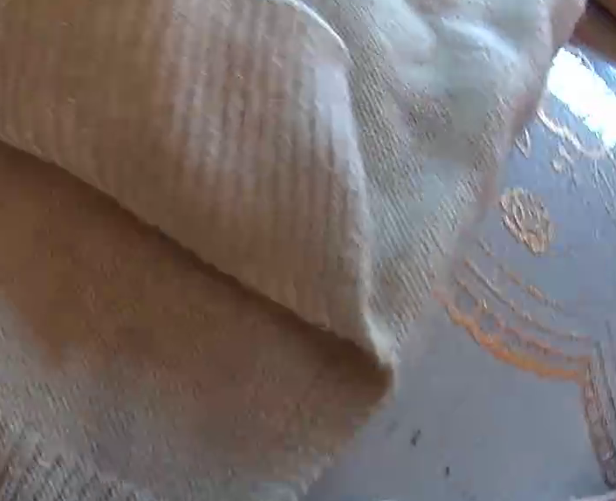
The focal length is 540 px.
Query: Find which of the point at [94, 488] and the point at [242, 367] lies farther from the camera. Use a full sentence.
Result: Comparing how far the point at [94, 488] and the point at [242, 367] are from the camera, the farther is the point at [242, 367].
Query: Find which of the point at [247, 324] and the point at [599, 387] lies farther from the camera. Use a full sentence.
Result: Comparing how far the point at [247, 324] and the point at [599, 387] are from the camera, the farther is the point at [599, 387].
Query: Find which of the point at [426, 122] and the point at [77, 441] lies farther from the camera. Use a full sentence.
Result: Comparing how far the point at [426, 122] and the point at [77, 441] are from the camera, the farther is the point at [426, 122].
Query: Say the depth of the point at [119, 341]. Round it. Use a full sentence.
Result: The point at [119, 341] lies at roughly 5 inches from the camera.
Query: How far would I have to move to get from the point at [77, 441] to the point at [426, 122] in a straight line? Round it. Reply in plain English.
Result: Straight-line distance, the point at [77, 441] to the point at [426, 122]: 6 inches.
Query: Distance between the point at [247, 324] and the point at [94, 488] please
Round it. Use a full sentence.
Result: As the crow flies, the point at [247, 324] to the point at [94, 488] is 2 inches.
